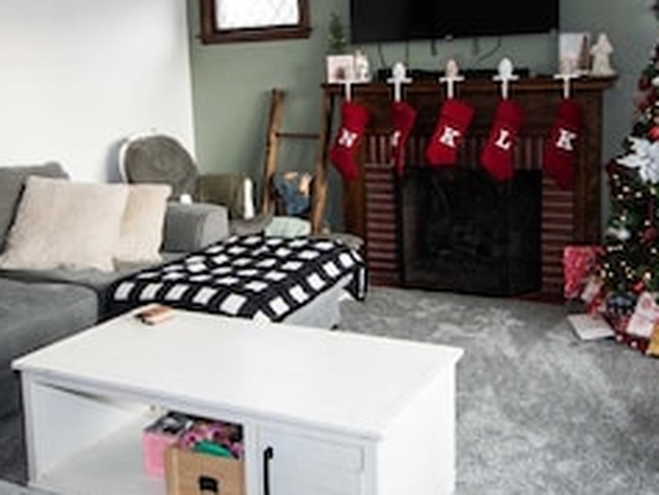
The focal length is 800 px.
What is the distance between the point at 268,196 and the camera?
515 cm

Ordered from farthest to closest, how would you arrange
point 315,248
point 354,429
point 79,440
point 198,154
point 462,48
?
1. point 198,154
2. point 462,48
3. point 315,248
4. point 79,440
5. point 354,429

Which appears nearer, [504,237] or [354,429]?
[354,429]

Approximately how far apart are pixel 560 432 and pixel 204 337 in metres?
1.29

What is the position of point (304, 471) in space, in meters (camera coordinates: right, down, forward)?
(-0.06, 0.54, 2.07)

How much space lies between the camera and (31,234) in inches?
144

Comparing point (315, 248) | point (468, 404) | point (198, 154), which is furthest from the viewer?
point (198, 154)

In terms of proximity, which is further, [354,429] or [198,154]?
[198,154]

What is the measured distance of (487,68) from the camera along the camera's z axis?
14.9 feet

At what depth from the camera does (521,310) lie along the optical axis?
4.23m

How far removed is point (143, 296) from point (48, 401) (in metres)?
0.87

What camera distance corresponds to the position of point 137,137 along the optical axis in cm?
503

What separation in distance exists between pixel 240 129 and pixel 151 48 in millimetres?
808

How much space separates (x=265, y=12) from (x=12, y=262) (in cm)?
250

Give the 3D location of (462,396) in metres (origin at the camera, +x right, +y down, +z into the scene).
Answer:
(0.52, 0.56, 3.20)

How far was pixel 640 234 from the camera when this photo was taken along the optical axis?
3.58 m

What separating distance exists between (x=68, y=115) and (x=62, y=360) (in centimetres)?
247

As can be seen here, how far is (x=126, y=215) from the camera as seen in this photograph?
3847mm

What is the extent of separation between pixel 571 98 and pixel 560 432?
1993 mm

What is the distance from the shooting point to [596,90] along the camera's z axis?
13.5 feet

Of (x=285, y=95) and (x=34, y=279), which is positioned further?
(x=285, y=95)

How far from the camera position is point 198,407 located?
2.14 meters

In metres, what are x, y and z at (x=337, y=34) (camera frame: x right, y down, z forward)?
(0.05, -1.34, 4.84)
